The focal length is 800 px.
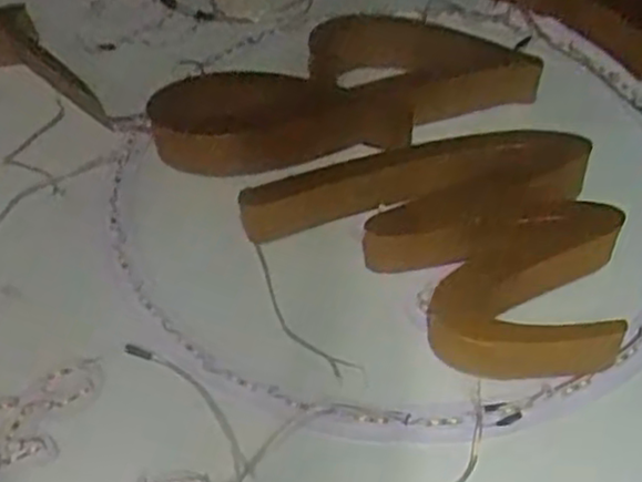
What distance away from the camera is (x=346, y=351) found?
0.57 meters

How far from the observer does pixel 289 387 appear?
0.55m

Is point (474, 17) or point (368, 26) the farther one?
point (474, 17)

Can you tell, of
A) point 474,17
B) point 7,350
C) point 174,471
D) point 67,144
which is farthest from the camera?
point 474,17

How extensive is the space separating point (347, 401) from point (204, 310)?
0.425ft

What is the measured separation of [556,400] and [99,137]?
0.46 metres

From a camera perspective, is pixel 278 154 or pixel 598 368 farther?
pixel 278 154

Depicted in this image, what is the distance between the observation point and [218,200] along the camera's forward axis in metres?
0.66

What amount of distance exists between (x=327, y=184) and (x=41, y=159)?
281mm

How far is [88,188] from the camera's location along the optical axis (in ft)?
2.26

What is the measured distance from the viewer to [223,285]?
23.97 inches

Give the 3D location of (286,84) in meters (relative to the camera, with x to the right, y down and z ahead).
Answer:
(-0.030, -0.135, 0.693)

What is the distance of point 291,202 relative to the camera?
64.0cm

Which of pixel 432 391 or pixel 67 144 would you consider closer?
pixel 432 391

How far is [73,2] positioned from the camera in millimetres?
885

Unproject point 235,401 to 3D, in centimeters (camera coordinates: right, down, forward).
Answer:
(-5.8, 11.0, 54.5)

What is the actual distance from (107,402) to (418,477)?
21.6cm

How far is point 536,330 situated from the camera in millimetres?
522

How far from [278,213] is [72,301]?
172mm

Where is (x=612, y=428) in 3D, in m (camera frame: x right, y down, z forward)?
(0.195, 0.125, 0.522)

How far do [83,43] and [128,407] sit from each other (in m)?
0.45

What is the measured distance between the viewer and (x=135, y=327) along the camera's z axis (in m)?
0.58

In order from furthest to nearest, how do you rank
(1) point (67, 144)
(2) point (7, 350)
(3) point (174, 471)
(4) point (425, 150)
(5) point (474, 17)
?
1. (5) point (474, 17)
2. (1) point (67, 144)
3. (4) point (425, 150)
4. (2) point (7, 350)
5. (3) point (174, 471)
